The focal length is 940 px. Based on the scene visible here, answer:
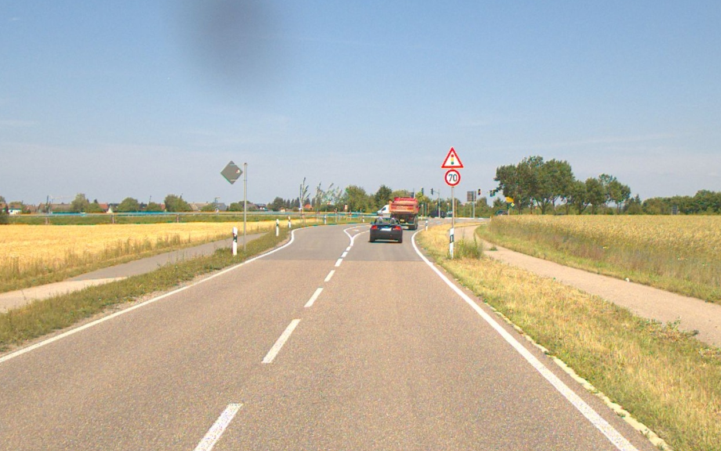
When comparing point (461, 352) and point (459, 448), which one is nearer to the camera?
point (459, 448)

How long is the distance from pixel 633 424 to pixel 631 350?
4175 mm

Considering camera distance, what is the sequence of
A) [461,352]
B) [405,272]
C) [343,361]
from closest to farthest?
1. [343,361]
2. [461,352]
3. [405,272]

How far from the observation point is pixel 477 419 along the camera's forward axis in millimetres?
7014

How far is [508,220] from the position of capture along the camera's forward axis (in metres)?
70.5

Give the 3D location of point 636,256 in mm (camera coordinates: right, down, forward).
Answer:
(9741, 1049, 32682)

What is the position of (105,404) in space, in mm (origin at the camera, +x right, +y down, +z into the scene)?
(-2069, 1387, 7721)

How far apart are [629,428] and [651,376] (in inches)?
81.6

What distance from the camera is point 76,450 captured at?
621 centimetres

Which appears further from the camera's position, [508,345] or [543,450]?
[508,345]

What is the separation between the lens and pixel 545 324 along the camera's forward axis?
42.2ft

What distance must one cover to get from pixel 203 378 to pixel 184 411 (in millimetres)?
1543

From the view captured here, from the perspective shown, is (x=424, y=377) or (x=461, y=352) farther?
(x=461, y=352)

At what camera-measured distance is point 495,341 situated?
11.3 metres

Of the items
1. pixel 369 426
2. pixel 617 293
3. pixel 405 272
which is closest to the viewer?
pixel 369 426

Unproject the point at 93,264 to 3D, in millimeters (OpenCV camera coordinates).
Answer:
(-10115, 1418, 36083)

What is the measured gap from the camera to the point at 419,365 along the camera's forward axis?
30.8 feet

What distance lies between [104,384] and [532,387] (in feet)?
12.5

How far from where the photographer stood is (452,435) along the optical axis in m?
6.48

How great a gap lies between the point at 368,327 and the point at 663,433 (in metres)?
6.08

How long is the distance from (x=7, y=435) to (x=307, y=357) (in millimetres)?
3823

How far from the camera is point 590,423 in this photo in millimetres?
6883

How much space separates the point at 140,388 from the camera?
827 centimetres
